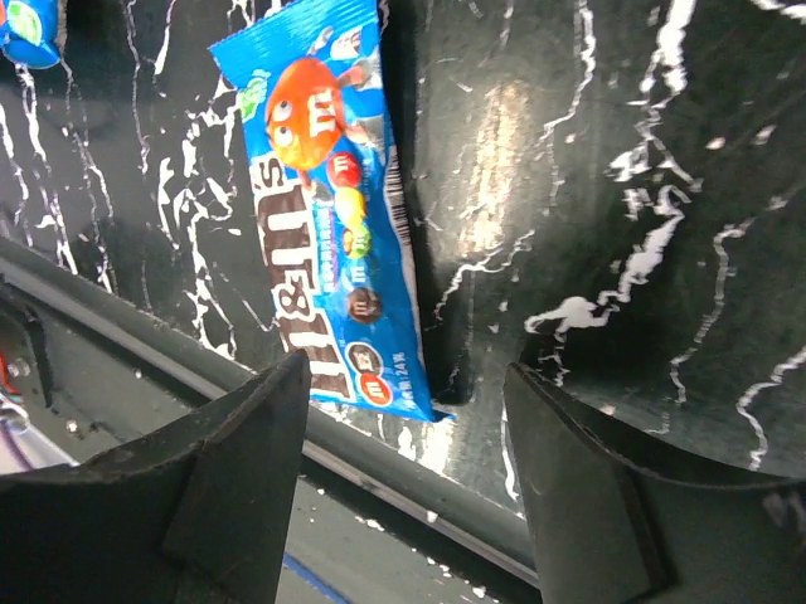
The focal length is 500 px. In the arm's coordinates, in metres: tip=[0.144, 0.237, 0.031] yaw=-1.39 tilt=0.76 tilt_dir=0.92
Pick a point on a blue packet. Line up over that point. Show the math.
Blue packet: at (304, 68)
Spot straight below the gripper: (406, 368)
Error right in the image ≈ -0.034 m
Error up in the image ≈ 0.087 m
Image right, in the arm's axes = (cos(yaw), sin(yaw)) = (cos(-1.39), sin(-1.39)) = (0.180, -0.984)
Image up, in the arm's axes = (-sin(yaw), cos(yaw)) = (0.984, 0.180)
Move = error right * image right + error up * image up = -0.034 * (0.180, -0.984) + 0.087 * (0.984, 0.180) = (0.079, 0.049) m
Goal = tip + move = (0.144, 0.237) + (0.079, 0.049) = (0.223, 0.286) m
Distance to move = sqrt(0.079^2 + 0.049^2) = 0.093 m
Lined up to begin with (within 0.02 m)? 0.093 >= 0.02, so no
